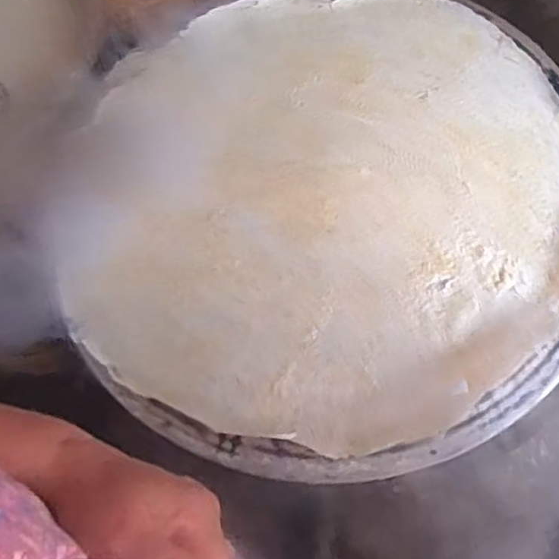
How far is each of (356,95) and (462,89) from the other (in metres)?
0.132

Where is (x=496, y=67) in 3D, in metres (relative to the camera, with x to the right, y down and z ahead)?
(0.270, -0.264, 0.695)

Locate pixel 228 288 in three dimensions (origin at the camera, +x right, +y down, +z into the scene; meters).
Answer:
(-0.049, 0.006, 0.633)

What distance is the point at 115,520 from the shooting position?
1.049 feet

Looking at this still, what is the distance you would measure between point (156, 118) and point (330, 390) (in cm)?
39.1

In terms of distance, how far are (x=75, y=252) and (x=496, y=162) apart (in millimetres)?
471

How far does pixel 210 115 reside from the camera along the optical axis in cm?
71.8

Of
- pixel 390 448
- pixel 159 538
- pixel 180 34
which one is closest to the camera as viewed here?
pixel 159 538

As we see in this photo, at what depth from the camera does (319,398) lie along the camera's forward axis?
23.43 inches

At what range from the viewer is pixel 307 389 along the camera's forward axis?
1.965ft

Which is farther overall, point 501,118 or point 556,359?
point 501,118

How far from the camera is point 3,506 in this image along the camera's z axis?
0.943ft

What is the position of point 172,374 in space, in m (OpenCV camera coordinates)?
(-0.101, 0.089, 0.625)

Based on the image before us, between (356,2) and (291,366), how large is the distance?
0.482 meters

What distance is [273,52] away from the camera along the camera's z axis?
0.737 meters

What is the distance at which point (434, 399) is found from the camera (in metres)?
0.572

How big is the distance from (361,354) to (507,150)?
0.289 metres

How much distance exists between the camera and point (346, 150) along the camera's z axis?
0.663 meters

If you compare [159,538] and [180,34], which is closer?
[159,538]

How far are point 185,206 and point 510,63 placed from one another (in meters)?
0.434

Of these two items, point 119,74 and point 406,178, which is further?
point 119,74

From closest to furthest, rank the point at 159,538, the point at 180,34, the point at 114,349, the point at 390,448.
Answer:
the point at 159,538 → the point at 390,448 → the point at 114,349 → the point at 180,34

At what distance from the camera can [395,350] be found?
23.55 inches
